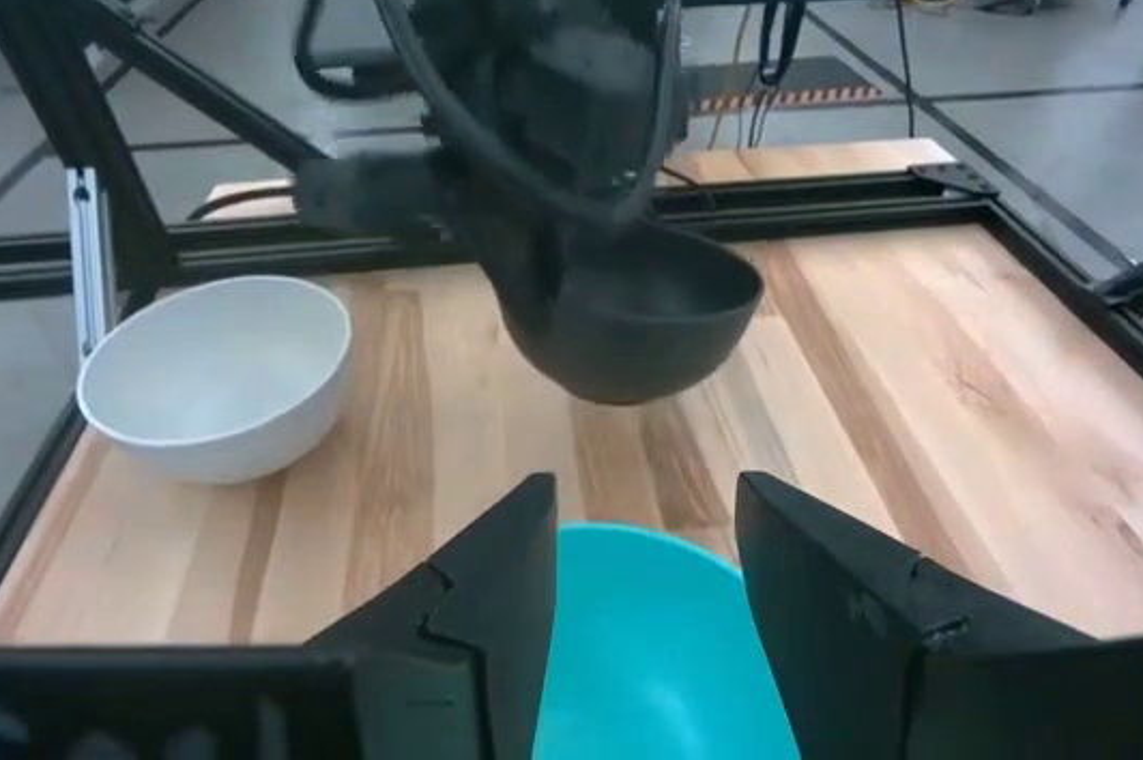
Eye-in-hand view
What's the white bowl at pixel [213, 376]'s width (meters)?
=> Edge to edge, the white bowl at pixel [213, 376] spans 0.147 m.
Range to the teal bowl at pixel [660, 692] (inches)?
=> The depth of the teal bowl at pixel [660, 692] is 10.5 in.
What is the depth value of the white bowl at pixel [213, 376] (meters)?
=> In camera coordinates, the white bowl at pixel [213, 376] has a depth of 0.463 m.
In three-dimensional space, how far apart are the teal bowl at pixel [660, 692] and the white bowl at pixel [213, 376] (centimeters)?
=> Measured in 3D, the distance from the teal bowl at pixel [660, 692] to the white bowl at pixel [213, 376] is 35.9 cm.
